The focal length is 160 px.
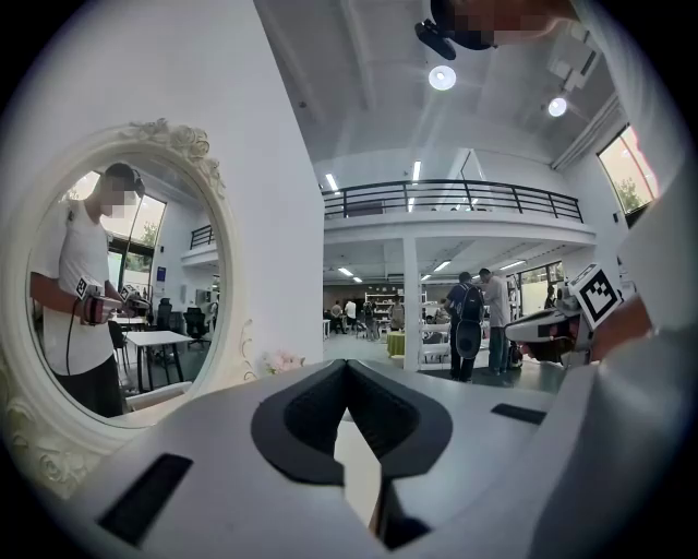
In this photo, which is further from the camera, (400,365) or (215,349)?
(400,365)

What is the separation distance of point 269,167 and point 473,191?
13.094 ft

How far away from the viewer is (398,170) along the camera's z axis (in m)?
4.227

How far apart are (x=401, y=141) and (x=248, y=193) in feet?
15.682

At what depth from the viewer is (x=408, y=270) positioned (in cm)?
278.5

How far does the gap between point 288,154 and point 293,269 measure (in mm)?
595

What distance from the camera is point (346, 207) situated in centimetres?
327.1

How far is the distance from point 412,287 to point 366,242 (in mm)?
1241

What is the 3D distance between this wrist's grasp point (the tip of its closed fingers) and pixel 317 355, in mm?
1056

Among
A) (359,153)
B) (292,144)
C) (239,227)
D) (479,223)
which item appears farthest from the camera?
(359,153)

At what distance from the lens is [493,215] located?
2.349m

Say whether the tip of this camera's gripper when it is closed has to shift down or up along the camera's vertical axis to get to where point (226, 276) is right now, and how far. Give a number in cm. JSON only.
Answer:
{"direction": "up", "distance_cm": 6.1}

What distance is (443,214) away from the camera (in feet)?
8.527

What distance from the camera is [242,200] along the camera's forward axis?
427mm

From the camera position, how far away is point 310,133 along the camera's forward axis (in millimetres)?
3281

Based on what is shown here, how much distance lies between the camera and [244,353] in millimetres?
423

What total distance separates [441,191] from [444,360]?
3.606m

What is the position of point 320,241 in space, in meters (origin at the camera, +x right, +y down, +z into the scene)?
(-0.194, -0.281, 1.198)

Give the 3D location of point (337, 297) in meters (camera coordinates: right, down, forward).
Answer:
(-0.323, 0.679, 6.105)

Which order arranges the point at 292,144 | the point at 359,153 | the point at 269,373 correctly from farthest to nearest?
the point at 359,153
the point at 292,144
the point at 269,373

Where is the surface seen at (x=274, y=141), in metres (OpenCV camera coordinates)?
(-0.314, -0.604, 0.558)

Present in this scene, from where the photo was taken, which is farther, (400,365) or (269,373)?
(400,365)

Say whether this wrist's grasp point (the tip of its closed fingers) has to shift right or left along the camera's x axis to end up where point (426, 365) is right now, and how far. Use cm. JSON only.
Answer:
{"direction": "right", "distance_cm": 154.8}

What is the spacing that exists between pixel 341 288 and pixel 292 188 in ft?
17.639

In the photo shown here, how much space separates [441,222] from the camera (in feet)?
8.679

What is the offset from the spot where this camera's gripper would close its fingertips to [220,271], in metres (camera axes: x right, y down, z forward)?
(-0.356, -0.076, 0.281)

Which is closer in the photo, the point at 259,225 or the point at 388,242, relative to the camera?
the point at 259,225
